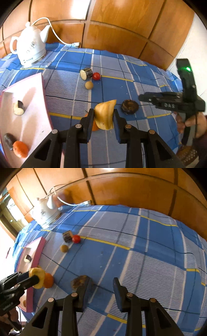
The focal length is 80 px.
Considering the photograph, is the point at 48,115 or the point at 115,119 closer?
the point at 115,119

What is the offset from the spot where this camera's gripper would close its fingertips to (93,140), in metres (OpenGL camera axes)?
(-0.020, -0.073, -0.015)

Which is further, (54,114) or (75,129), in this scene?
(54,114)

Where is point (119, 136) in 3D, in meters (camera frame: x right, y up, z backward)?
(0.016, -0.044, -0.065)

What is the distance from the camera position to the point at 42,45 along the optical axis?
0.229 meters

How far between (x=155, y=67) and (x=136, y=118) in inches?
19.51

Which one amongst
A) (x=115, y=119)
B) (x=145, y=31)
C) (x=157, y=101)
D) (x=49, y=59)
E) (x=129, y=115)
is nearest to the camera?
(x=115, y=119)

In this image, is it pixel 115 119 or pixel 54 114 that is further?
pixel 54 114

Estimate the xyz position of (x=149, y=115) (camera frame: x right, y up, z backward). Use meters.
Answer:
(0.152, -0.084, -0.222)

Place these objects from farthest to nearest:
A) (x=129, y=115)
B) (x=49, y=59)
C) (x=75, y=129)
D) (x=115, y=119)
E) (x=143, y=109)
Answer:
(x=49, y=59), (x=143, y=109), (x=129, y=115), (x=115, y=119), (x=75, y=129)

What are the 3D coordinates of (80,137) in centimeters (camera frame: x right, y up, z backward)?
(-2.1, -4.4, -6.3)

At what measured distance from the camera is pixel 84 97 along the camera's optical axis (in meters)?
0.209

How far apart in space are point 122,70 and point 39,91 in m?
0.322

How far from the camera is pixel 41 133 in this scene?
4.57 inches

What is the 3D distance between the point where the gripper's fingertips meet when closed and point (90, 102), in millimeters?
80

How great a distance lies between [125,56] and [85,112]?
1.340 feet

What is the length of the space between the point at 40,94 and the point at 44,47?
24.5cm

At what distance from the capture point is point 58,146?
0.165ft

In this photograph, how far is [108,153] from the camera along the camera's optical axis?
132 mm

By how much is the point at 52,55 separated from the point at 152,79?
524 millimetres

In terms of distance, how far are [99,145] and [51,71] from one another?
0.865 ft

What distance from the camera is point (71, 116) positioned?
0.544 ft

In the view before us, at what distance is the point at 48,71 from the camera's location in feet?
0.740

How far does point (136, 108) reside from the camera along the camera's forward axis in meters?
0.192

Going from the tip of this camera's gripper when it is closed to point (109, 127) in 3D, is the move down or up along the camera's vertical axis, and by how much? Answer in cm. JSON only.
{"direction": "down", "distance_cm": 2.0}

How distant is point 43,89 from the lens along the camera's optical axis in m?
0.169

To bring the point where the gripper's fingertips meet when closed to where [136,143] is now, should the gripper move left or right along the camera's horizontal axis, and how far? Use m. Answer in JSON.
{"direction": "right", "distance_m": 0.028}
